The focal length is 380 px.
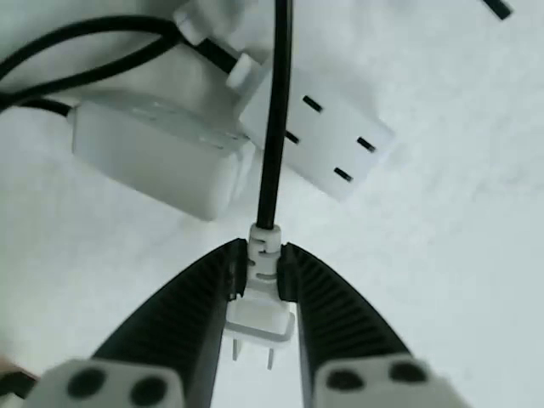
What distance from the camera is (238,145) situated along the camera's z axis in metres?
0.119

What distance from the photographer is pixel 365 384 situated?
7.4 centimetres

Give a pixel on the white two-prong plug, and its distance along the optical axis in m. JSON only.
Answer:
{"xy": [260, 318], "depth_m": 0.129}

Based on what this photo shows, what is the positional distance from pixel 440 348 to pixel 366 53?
0.484 feet

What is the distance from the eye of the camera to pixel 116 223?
14.8cm

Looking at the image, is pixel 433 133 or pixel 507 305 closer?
pixel 433 133

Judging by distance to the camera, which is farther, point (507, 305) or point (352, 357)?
point (507, 305)

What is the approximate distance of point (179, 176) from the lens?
0.353ft

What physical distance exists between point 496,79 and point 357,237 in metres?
0.079

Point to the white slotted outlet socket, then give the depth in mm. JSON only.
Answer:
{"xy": [320, 133], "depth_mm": 122}

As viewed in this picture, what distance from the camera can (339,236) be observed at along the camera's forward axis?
0.162 meters

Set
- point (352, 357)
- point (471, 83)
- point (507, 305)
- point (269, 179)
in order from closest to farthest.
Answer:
point (352, 357) → point (269, 179) → point (471, 83) → point (507, 305)

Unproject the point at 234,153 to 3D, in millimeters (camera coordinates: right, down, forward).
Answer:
(-13, -15, 110)

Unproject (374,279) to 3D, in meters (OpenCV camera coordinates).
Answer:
(0.042, 0.034, 0.172)

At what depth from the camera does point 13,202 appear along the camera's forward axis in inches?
5.53

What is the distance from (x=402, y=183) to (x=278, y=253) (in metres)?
0.062

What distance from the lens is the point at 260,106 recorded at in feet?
0.385

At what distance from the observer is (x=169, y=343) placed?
0.086 metres

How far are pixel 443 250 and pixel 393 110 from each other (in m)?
0.068
